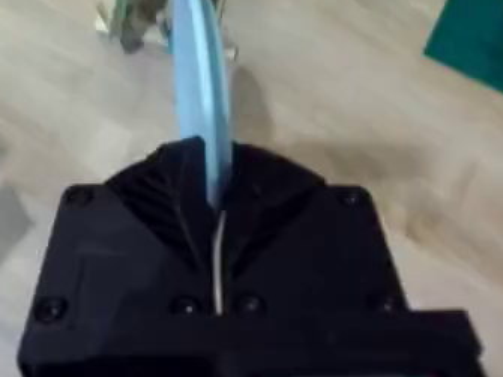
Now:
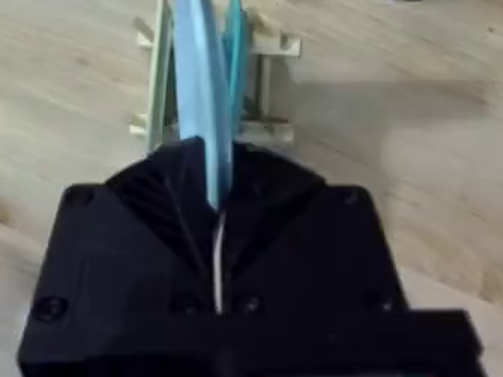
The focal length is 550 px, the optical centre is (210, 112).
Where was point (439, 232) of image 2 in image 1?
[343, 154]
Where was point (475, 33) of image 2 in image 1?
out of view
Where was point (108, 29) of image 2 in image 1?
out of view
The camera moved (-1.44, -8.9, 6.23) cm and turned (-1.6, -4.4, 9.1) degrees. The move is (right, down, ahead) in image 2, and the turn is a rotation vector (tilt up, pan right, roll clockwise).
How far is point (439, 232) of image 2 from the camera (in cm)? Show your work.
Same point in image 1: (343, 154)
Lens distortion: small
With the camera's turn undone = (343, 154) rotated by (1.6, 4.4, -9.1) degrees = (392, 114)
Shift in y = 114 - 232 = -118 px
Pixels from centre = 114 - 112 = 2 px
Depth = (focal length · move down - pixels from centre · move ahead) / shift = (550 · (-8.9) - 2 · 6.23) / (-118) = (-4895 - 12.46) / (-118) = -4907.46 / (-118) = 41.6 cm
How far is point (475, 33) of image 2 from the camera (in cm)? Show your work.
Same point in image 1: out of view, so can't triangulate
Estimated depth ≈ 42.2 cm
